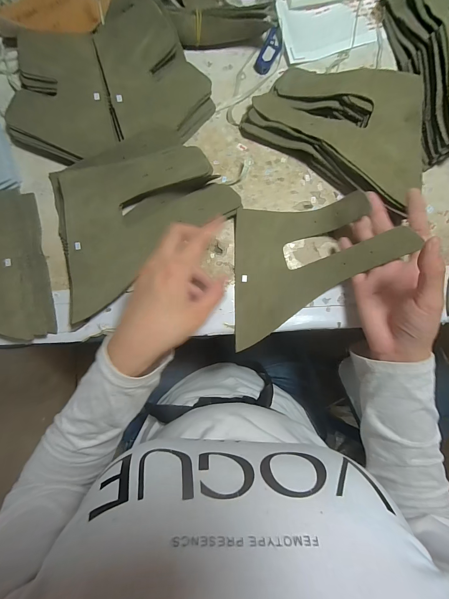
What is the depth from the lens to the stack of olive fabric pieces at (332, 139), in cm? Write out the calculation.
Edge pixels: (240, 132), (421, 132)
True span parallel to the image plane ~ 20.6 cm
Apparent span = 421 - 240 = 181 px
Focal length ~ 280 px
Depth = focal length * true span / apparent span = 280 * 20.6 / 181 = 31.9 cm
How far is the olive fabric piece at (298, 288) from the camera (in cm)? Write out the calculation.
Edge pixels: (235, 348), (424, 240)
True span parallel to the image plane ~ 24.2 cm
Apparent span = sqrt((424 - 235)**2 + (348 - 240)**2) = 218 px
Depth = focal length * true span / apparent span = 280 * 24.2 / 218 = 31.1 cm
